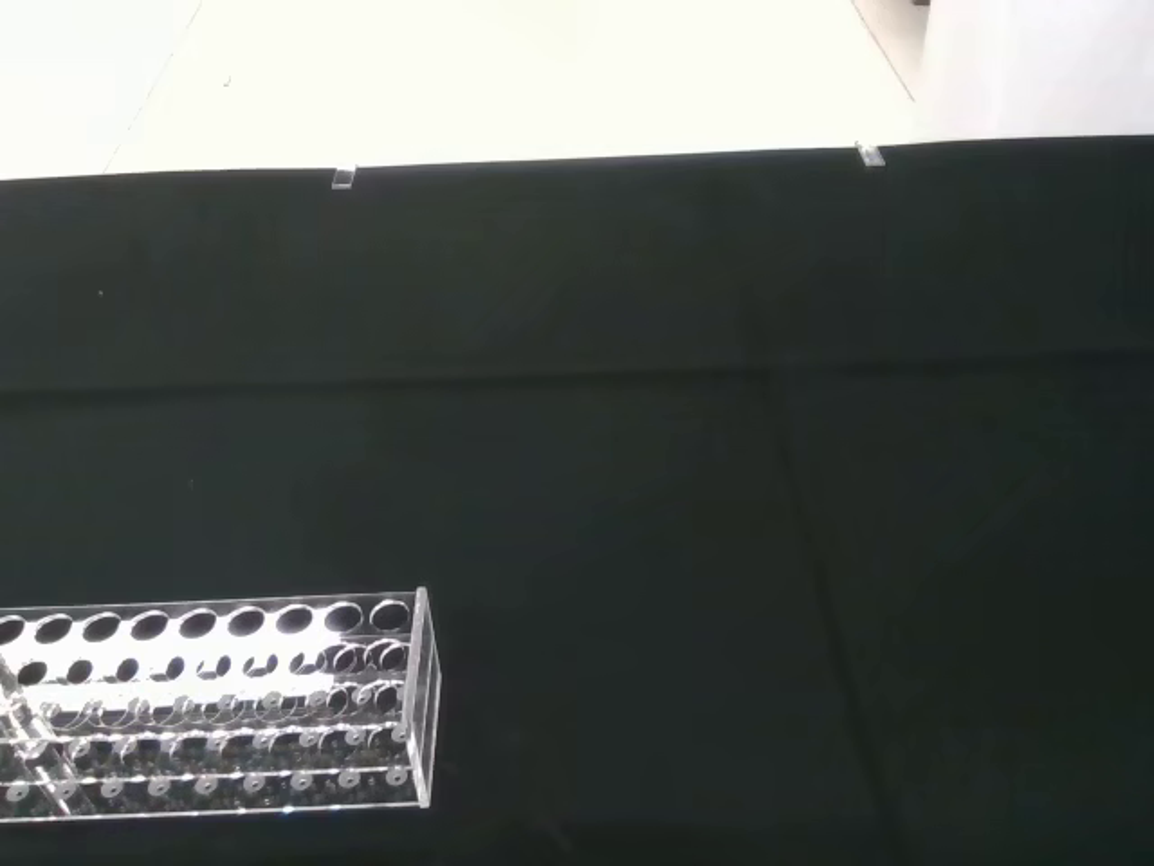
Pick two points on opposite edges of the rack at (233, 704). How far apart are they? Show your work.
Actual span ≈ 10.5 cm
Edges: (214, 601), (222, 812)
Apparent span = √((222 − 214)² + (812 − 601)²) = 211 px
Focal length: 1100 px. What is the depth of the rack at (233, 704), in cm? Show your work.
Distance from the camera = focal length × actual span / apparent span = 1100 × 10.5 / 211 = 54.7 cm
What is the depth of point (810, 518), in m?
0.697
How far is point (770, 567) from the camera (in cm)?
66.8
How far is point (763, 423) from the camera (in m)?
0.767
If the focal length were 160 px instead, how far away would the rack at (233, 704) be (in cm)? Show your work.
Distance from the camera = focal length × actual span / apparent span = 160 × 10.5 / 211 = 8.0 cm
